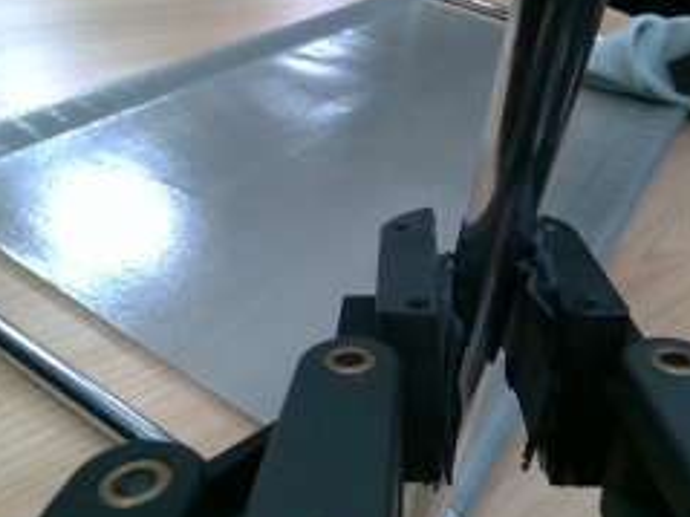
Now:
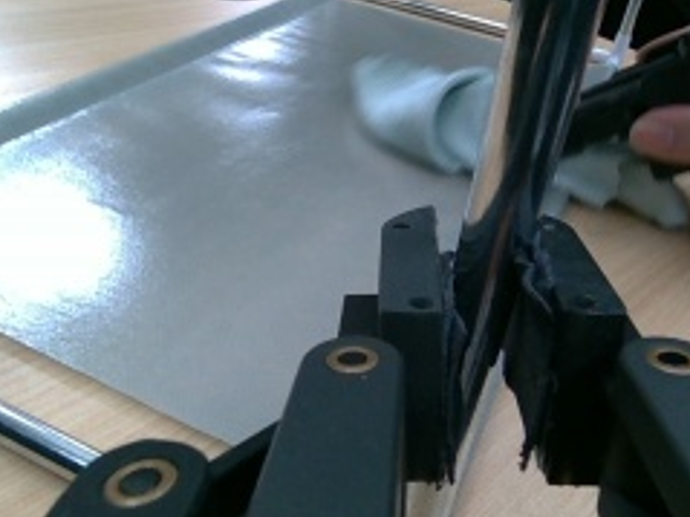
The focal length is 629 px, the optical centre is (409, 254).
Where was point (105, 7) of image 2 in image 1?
[192, 1]
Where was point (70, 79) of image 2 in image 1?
[163, 69]
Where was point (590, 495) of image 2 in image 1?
out of view
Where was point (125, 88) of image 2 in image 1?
[215, 79]
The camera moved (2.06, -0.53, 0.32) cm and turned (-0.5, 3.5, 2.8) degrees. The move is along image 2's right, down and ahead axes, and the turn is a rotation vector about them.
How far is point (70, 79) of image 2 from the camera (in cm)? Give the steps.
Match in image 1: (163, 69)
Lens distortion: small
With the camera's turn undone = (163, 69) rotated by (0.5, -3.5, -2.8) degrees = (108, 72)
Shift in x = 108 − 70 = 38 px
Pixels from centre = 108 − 409 = -301 px
Depth = (focal length × move right − pixels from centre × move ahead) / shift = (629 × 2.06 − (-301) × 0.32) / 38 = (1295.74 − (-96.32)) / 38 = 1392.06 / 38 = 36.6 cm
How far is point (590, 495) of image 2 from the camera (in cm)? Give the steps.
Match in image 1: out of view, so can't triangulate
Depth by eye ≈ 19.0 cm
